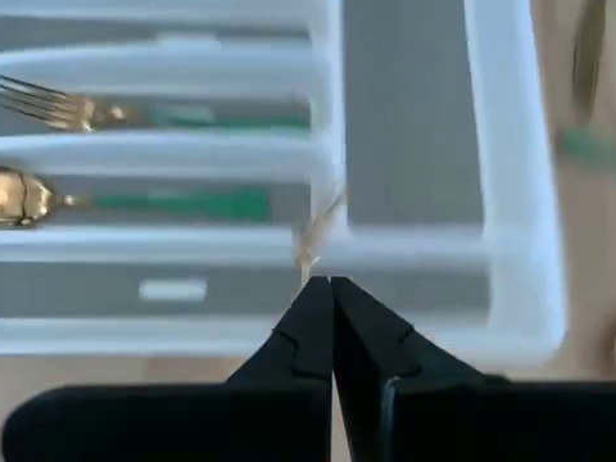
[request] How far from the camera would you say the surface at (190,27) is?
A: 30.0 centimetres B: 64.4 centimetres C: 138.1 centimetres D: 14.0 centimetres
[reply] A
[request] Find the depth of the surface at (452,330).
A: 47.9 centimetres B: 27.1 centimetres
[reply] B
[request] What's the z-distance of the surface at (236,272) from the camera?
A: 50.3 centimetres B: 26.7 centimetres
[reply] B
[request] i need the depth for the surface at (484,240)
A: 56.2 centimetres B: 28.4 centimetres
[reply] B
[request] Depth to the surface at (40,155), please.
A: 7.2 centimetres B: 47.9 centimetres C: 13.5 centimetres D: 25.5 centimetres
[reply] D
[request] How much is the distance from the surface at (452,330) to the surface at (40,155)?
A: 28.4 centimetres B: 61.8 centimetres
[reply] A
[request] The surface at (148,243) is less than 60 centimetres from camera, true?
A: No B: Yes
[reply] B
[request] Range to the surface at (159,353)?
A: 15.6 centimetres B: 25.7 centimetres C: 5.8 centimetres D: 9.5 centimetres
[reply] B
